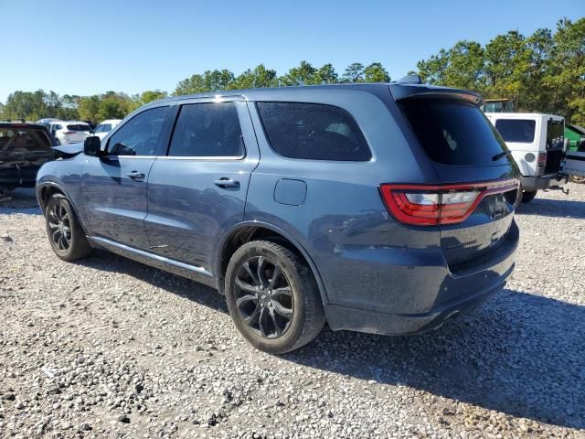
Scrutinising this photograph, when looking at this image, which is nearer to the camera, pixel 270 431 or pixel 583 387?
pixel 270 431

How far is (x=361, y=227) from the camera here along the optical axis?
251 centimetres

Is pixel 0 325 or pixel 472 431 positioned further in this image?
pixel 0 325

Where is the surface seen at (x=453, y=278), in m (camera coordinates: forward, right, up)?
(2.55, 0.93, -0.34)

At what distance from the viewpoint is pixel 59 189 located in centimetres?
501

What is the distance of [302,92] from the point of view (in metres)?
3.03

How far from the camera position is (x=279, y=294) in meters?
3.01

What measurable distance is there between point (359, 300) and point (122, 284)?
281 cm

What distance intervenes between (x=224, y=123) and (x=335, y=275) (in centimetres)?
157

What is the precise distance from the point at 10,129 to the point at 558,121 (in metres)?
11.8

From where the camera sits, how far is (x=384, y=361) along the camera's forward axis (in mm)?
3133

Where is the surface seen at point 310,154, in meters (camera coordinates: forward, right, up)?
(2.86, 0.11, 0.42)

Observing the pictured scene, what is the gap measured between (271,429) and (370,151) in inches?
64.9

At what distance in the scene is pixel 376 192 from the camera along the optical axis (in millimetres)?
2473

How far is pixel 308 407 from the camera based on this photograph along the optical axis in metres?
2.61

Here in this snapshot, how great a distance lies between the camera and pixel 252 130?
3.22 m

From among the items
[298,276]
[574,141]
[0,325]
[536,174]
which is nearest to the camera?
[298,276]

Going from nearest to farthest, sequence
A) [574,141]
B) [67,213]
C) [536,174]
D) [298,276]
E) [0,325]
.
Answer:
[298,276] → [0,325] → [67,213] → [536,174] → [574,141]

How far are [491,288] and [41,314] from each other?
355cm

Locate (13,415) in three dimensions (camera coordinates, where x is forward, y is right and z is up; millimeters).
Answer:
(2459, -1545, -1085)

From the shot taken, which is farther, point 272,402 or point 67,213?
point 67,213

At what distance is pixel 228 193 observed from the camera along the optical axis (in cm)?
317

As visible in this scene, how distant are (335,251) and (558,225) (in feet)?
23.8
